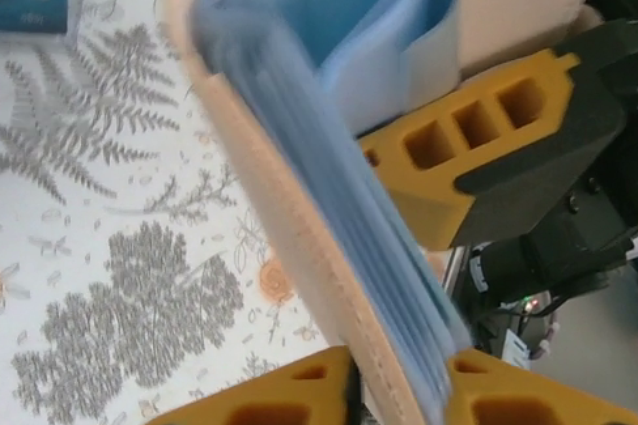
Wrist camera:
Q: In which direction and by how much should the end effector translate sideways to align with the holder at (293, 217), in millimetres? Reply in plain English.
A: For the fingers to line up with the holder at (293, 217), the hand should shift 13 mm to the left.
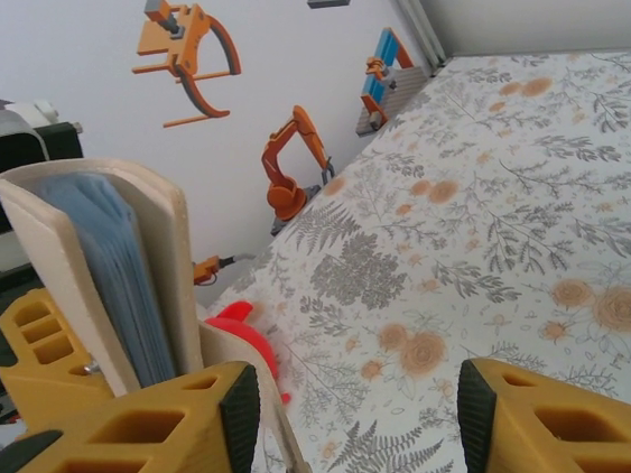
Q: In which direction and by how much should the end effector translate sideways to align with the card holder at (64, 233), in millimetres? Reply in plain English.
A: For the fingers to line up with the card holder at (64, 233), the hand should shift 62 mm to the left.
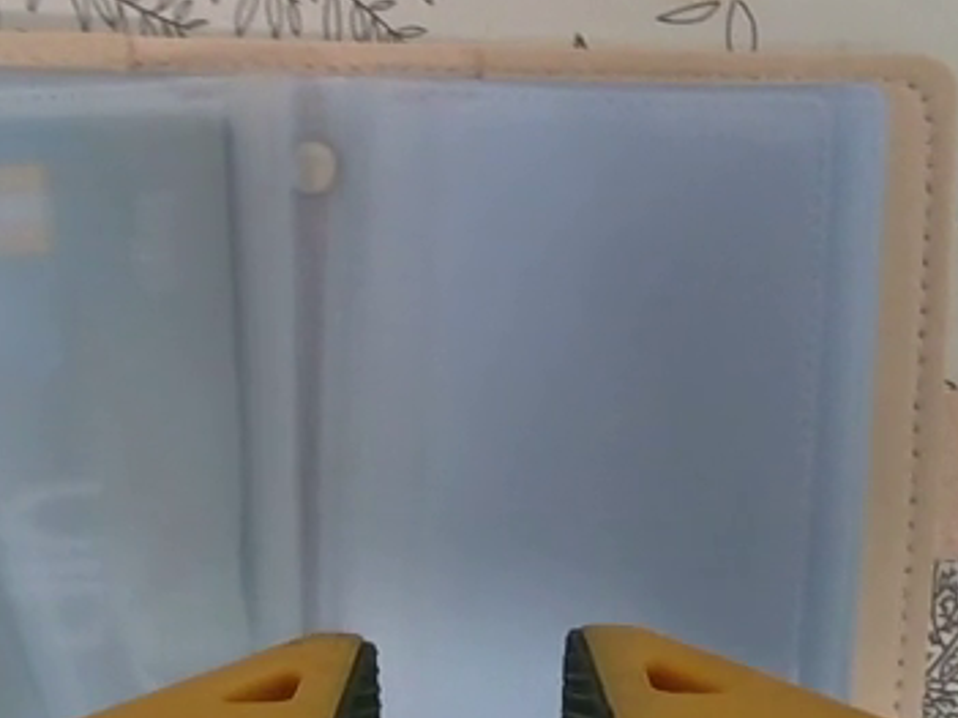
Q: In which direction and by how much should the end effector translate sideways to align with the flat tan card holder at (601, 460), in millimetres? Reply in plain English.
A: For the fingers to line up with the flat tan card holder at (601, 460), the hand should shift 17 mm to the right.
